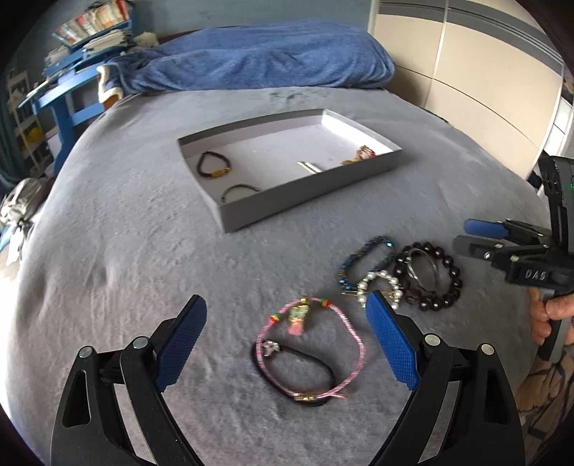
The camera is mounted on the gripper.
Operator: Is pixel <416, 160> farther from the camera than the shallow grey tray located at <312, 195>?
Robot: Yes
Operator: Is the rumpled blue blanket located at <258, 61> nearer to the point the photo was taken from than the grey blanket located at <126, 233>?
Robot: No
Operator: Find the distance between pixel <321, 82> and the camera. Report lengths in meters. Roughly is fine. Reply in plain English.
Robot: The range from the camera to pixel <321, 82> is 0.79 m.
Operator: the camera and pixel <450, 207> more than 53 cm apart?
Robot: No
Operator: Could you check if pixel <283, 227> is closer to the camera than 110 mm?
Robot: No
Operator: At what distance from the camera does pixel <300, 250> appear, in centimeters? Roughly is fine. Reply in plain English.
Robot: Relative to the camera, pixel <300, 250> sits at a depth of 20 cm.
